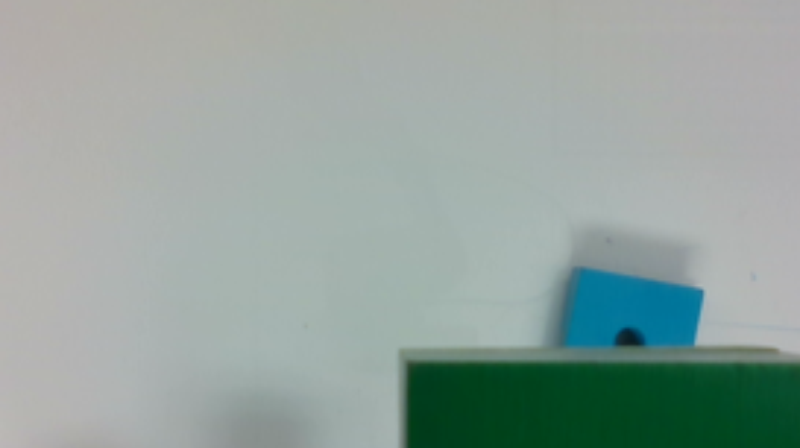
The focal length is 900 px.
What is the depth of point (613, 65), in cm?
50.4
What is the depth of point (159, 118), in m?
0.496
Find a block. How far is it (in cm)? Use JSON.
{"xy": [613, 311], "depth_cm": 48.5}
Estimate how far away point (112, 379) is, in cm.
50.1
